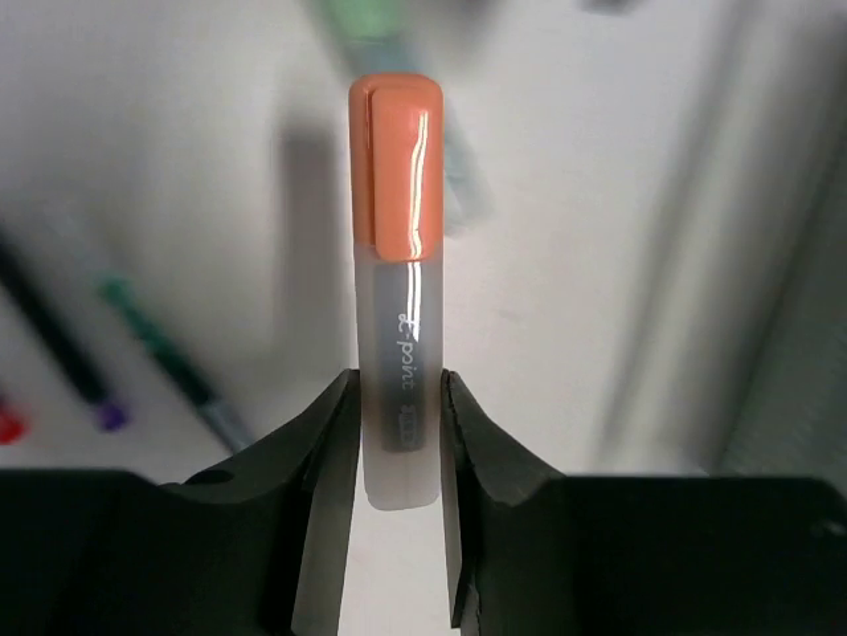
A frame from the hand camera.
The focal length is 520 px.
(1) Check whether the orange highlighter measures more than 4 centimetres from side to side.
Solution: No
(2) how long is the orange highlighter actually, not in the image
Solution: 11.2 centimetres
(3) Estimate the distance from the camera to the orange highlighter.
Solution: 11.8 centimetres
